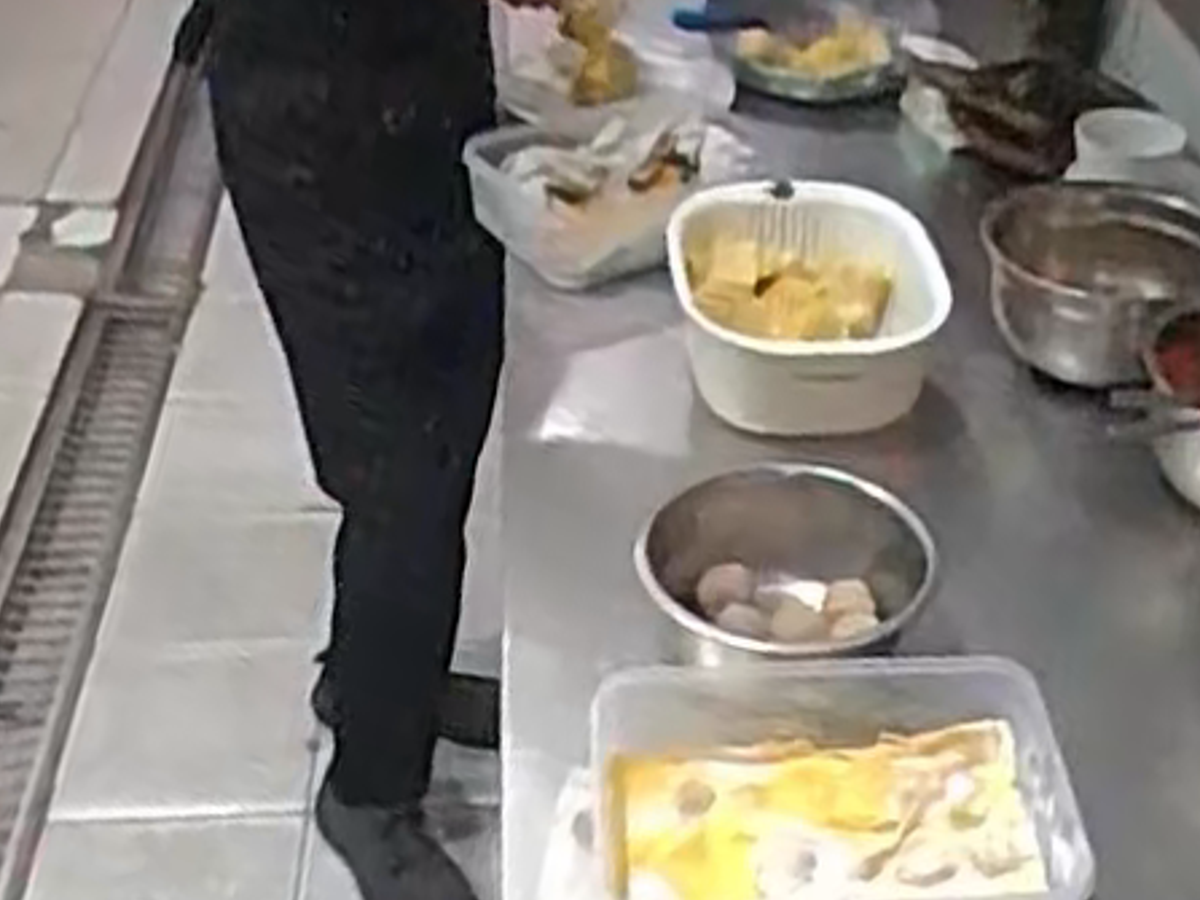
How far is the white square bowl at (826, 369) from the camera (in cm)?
127.8
